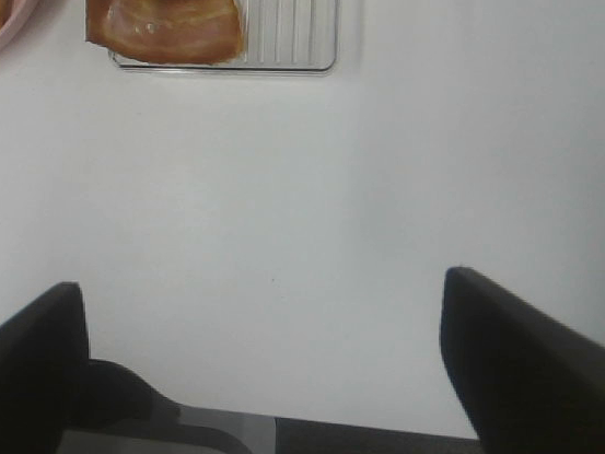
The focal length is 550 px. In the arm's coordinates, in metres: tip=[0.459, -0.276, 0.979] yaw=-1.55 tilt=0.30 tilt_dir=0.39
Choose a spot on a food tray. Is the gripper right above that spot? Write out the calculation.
Food tray: pixel (290, 27)
Going straight down, the gripper lands at: (285, 189)
Error right in the image ≈ 0.001 m
Error up in the image ≈ 0.105 m
Image right, in the arm's axes = (cos(yaw), sin(yaw)) = (cos(-1.55), sin(-1.55)) = (0.021, -1.000)
Image up, in the arm's axes = (-sin(yaw), cos(yaw)) = (1.000, 0.021)
Move = error right · image right + error up · image up = 0.001 · (0.021, -1.000) + 0.105 · (1.000, 0.021) = (0.105, 0.001) m
Goal = tip + move = (0.459, -0.276) + (0.105, 0.001) = (0.564, -0.275) m
Length of the move = √(0.105² + 0.001²) = 0.105 m
Lined up (within 0.02 m)? 0.105 ≥ 0.02, so no
